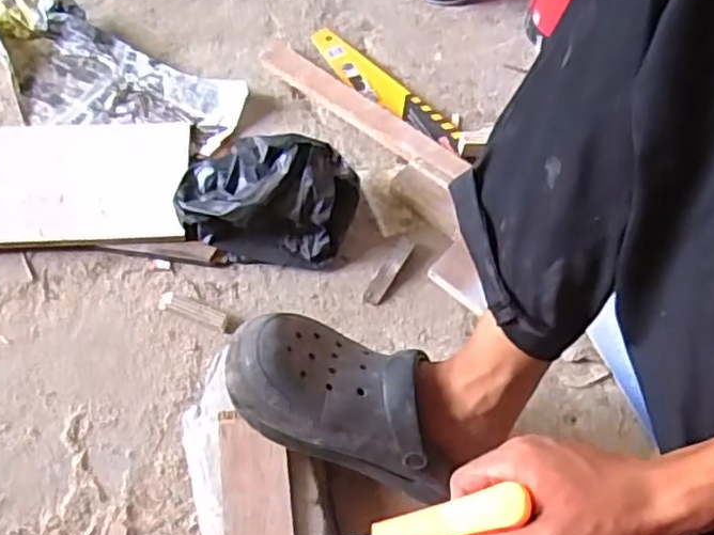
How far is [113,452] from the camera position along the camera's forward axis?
0.667 m

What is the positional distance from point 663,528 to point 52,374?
0.589 m

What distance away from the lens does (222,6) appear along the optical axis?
0.973m

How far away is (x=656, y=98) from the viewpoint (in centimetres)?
39.3

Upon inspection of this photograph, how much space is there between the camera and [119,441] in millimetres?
673

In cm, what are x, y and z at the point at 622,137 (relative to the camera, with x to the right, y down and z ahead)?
(15.3, -7.4, 41.3)

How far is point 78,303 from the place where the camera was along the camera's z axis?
74.8 cm

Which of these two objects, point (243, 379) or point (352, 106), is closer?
point (243, 379)

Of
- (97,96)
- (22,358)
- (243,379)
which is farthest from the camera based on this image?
(97,96)

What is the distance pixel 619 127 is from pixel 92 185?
603 mm

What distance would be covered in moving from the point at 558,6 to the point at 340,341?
559 millimetres

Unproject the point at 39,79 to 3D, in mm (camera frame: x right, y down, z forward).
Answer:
(-405, -238, 887)

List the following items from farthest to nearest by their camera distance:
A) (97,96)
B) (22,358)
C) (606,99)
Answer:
1. (97,96)
2. (22,358)
3. (606,99)

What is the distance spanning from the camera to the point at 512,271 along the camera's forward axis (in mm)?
528

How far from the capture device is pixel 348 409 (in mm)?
562

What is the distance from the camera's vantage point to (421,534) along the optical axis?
1.256 ft

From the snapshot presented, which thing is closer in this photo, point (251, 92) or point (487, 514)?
point (487, 514)

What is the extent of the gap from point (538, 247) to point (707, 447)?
19.1cm

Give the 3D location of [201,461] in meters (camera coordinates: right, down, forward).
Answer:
(-0.141, 0.176, 0.608)

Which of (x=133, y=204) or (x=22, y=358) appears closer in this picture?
(x=22, y=358)

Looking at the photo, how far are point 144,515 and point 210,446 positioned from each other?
0.369 feet

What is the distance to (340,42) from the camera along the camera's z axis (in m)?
0.956

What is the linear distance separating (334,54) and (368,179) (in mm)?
215
